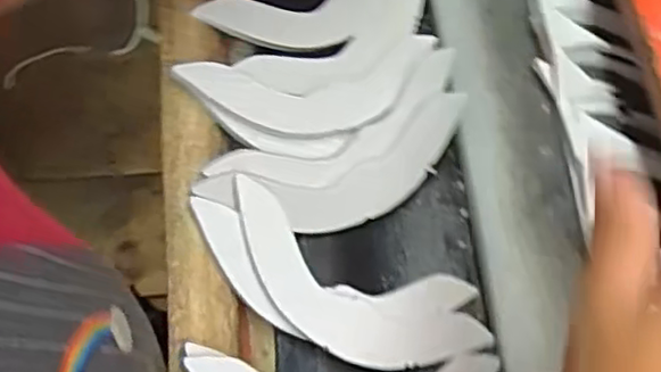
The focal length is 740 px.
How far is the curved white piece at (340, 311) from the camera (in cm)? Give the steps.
Opposite edges: (191, 202), (492, 346)
Real span ≈ 21.0 cm
Apparent span = √((492 - 191)² + (346 - 202)²) = 334 px
Depth = focal length · real span / apparent span = 740 · 21.0 / 334 = 46.5 cm
